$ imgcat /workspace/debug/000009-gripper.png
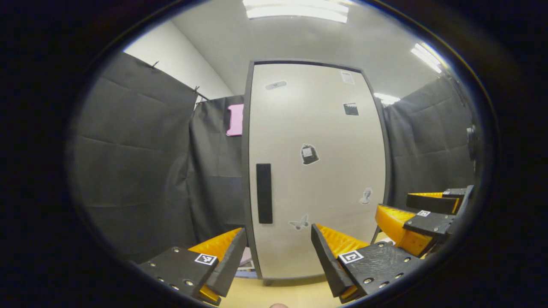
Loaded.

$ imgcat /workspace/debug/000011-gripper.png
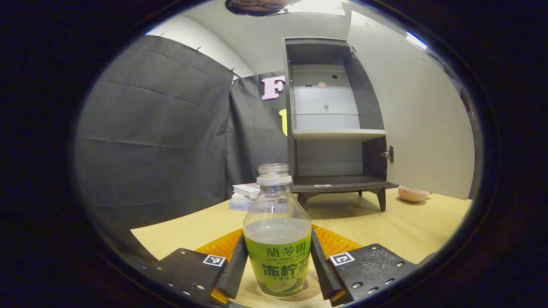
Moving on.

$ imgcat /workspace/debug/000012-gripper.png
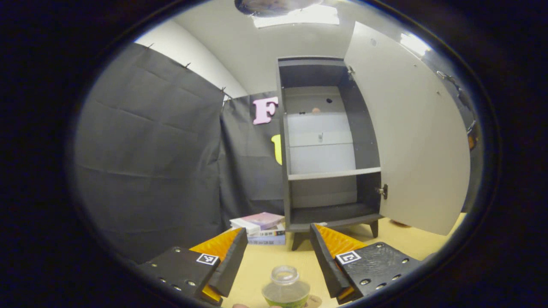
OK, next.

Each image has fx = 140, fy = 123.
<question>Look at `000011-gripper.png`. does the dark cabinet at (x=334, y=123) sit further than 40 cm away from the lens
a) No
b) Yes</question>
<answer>b</answer>
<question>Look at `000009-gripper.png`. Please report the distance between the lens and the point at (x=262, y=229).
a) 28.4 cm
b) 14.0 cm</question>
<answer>a</answer>
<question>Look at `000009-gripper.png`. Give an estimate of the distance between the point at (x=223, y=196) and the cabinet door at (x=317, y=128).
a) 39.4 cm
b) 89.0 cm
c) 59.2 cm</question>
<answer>b</answer>
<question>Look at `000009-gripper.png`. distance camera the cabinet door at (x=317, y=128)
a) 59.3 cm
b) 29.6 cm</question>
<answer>b</answer>
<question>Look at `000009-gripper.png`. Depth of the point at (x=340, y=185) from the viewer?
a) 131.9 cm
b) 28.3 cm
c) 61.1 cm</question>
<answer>b</answer>
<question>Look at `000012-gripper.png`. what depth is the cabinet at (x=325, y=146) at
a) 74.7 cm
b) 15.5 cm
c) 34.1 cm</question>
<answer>a</answer>
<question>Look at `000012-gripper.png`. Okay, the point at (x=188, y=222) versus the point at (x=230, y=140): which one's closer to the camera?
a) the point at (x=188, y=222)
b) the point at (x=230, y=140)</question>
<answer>a</answer>
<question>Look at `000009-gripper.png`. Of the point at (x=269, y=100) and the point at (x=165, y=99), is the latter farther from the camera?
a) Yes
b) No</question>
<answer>a</answer>
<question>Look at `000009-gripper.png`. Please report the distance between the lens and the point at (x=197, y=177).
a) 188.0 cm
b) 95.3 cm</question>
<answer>b</answer>
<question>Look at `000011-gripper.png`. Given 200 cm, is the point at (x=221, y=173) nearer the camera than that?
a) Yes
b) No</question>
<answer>a</answer>
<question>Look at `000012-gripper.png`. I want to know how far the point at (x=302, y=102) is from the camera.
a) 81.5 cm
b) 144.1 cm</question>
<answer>a</answer>
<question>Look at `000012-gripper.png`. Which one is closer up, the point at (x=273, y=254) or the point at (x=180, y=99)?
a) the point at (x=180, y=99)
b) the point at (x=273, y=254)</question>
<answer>b</answer>
